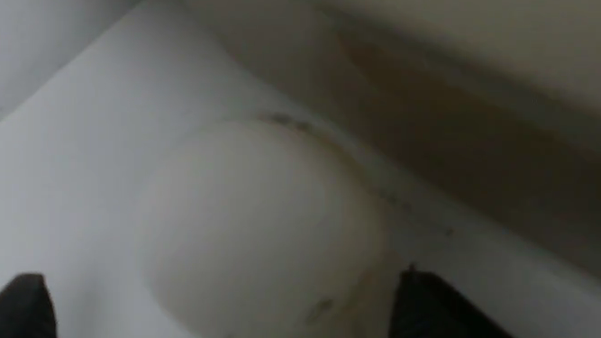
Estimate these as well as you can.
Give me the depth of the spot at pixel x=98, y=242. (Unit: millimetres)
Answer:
That's 165 mm.
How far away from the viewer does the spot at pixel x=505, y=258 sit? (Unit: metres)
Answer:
0.150 m.
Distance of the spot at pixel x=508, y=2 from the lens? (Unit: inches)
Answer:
Estimated at 2.3 in.
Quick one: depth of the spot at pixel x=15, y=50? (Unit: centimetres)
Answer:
Roughly 18.2 cm.
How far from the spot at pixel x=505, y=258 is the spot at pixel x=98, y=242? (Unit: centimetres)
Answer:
The distance is about 7.8 cm.
